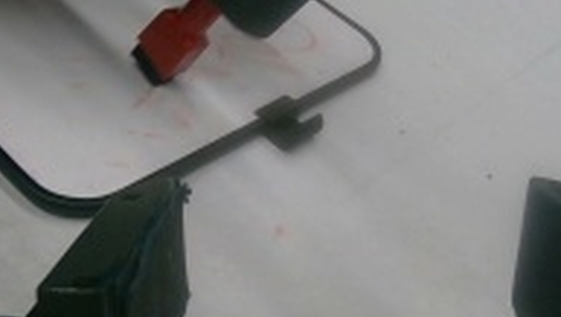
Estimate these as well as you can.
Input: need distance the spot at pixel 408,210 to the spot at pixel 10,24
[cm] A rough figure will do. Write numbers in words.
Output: fifteen centimetres
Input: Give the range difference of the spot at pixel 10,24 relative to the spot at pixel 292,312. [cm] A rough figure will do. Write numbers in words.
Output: five centimetres
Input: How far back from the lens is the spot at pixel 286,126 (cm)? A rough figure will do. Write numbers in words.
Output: twenty-two centimetres
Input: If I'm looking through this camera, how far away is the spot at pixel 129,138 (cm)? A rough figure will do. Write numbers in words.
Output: twenty centimetres
